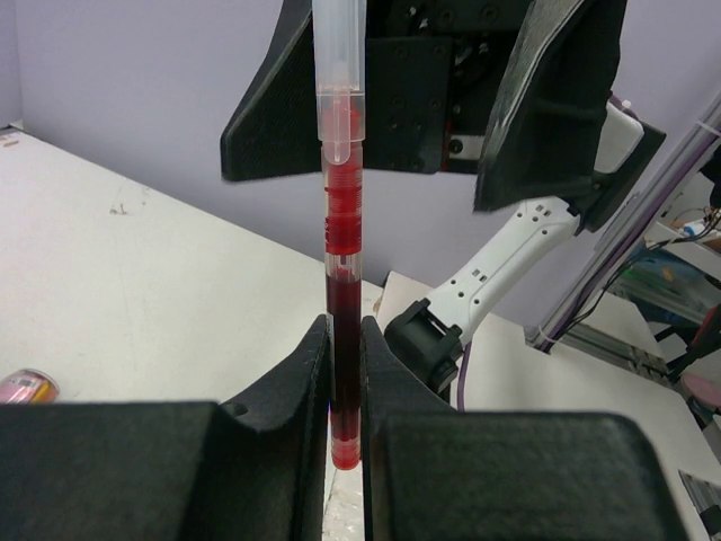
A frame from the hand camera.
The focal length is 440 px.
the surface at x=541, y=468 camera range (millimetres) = 32
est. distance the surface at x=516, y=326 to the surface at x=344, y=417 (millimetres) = 747
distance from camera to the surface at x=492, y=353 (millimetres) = 729
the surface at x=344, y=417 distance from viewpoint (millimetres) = 133
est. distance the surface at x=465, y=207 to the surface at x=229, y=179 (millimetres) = 647
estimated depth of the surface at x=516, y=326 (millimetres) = 821
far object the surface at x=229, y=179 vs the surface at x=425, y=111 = surface at x=425, y=111
